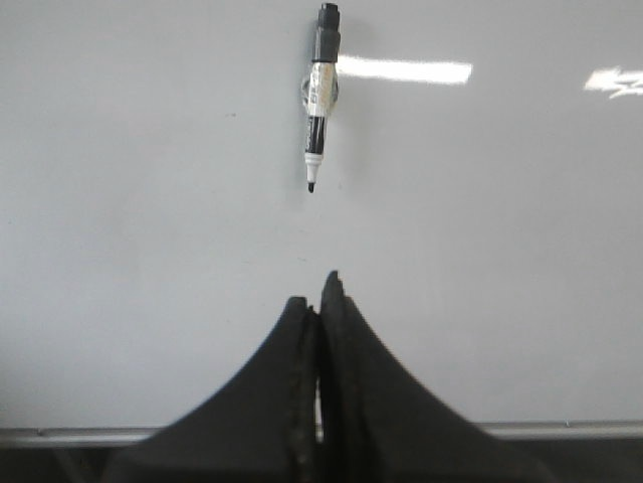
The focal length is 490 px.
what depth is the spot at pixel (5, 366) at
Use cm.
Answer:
41.9 centimeters.
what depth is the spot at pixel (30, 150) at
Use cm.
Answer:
38.1 centimeters.
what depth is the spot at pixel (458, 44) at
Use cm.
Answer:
39.4 centimeters.
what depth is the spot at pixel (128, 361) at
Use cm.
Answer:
42.9 centimeters.
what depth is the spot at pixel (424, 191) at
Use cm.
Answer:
41.9 centimeters.
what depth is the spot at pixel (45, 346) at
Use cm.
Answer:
41.9 centimeters.
